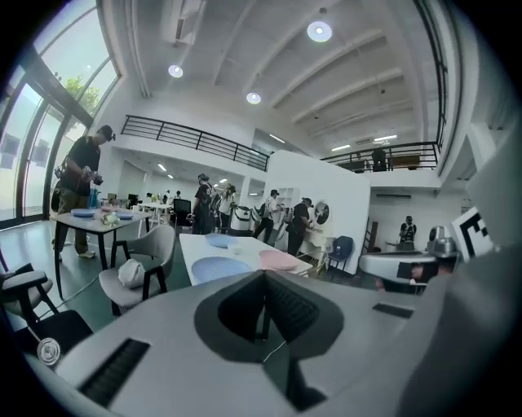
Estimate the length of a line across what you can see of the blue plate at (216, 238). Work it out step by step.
True span ~ 22.5 cm
Edges: (207, 238), (237, 243)
Span in pixels = sqrt((237 - 207)**2 + (243 - 238)**2) = 30 px
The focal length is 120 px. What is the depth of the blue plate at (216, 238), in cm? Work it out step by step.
Distance = focal length * true span / span in pixels = 120 * 22.5 / 30 = 90.0 cm
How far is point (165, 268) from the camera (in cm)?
56.7
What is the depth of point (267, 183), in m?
5.018
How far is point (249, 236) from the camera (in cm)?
433.0
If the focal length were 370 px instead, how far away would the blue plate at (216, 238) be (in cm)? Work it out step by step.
Distance = focal length * true span / span in pixels = 370 * 22.5 / 30 = 277.5 cm
